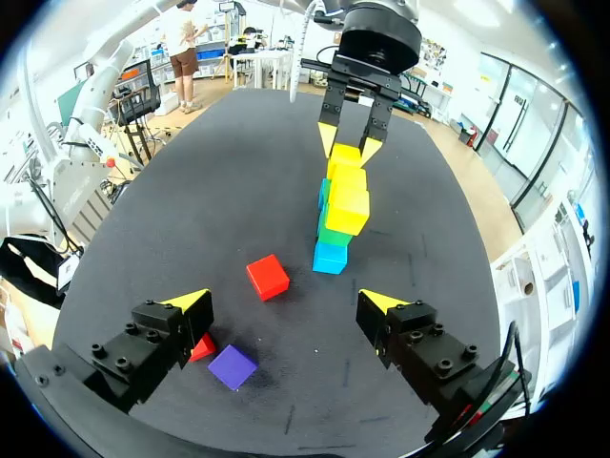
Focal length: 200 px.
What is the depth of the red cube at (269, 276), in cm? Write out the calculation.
Real size ≈ 3.1 cm
Opposite edges: (253, 285), (283, 269)
Size in pixels = √((283 − 253)² + (285 − 269)²) = 34 px
Distance = focal length × real size ÷ size in pixels = 200 × 3.1 ÷ 34 = 18.2 cm
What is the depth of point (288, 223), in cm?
25.0
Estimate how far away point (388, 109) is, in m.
0.172
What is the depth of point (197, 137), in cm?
36.7
